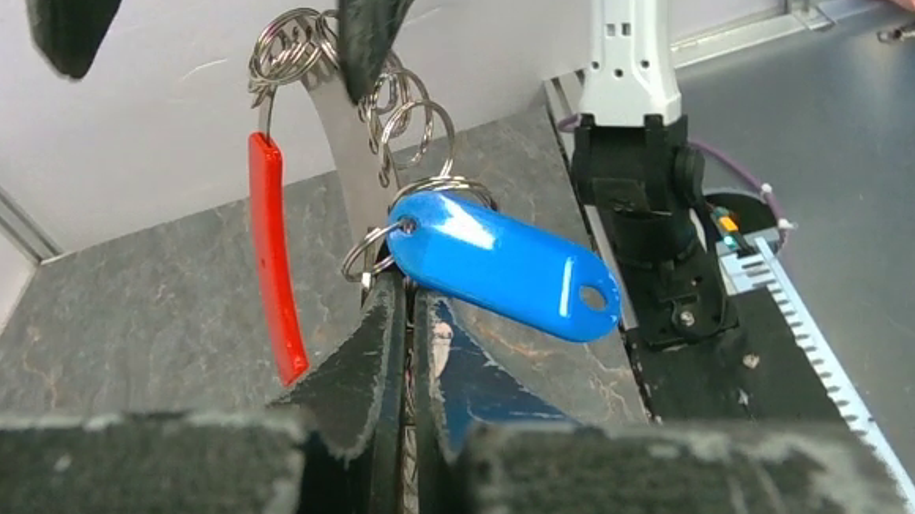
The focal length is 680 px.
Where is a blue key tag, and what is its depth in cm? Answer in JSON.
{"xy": [467, 251], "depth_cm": 12.4}
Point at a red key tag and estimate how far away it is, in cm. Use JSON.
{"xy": [264, 153], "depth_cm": 20.3}
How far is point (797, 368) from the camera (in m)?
0.464
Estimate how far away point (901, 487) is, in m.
0.395
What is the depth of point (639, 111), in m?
0.466
